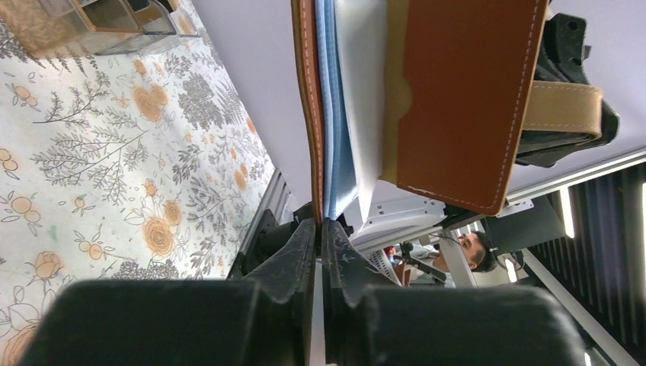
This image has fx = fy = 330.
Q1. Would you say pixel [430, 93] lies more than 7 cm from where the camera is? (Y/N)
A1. Y

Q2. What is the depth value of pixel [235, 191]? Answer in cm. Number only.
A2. 56.2

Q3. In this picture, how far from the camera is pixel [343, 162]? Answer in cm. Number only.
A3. 14.4

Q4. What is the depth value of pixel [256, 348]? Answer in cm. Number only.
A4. 3.6

